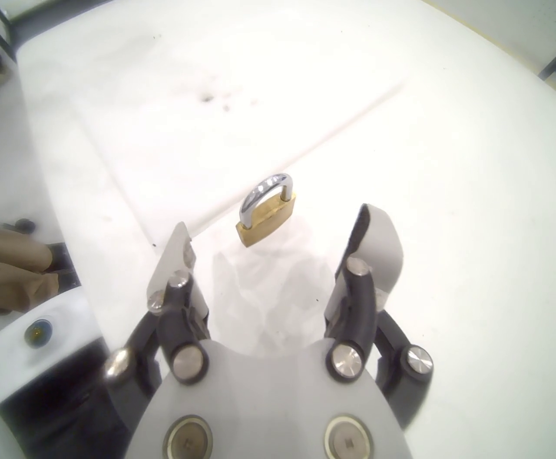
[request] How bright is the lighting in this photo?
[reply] The lighting is very bright, making much of the white surface look washed out.
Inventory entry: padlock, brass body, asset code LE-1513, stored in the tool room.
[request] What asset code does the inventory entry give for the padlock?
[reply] The asset code is LE-1513.
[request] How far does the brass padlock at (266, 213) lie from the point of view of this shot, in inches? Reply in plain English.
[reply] Relative to the camera, the brass padlock at (266, 213) sits at a depth of 5.5 inches.
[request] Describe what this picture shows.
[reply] A robotic gripper with two open fingers is poised over a white surface, with a brass padlock with a silver shackle lying in front of it.
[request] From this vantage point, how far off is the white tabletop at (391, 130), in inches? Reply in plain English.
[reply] The camera sees the white tabletop at (391, 130) at a depth of 8.2 inches.
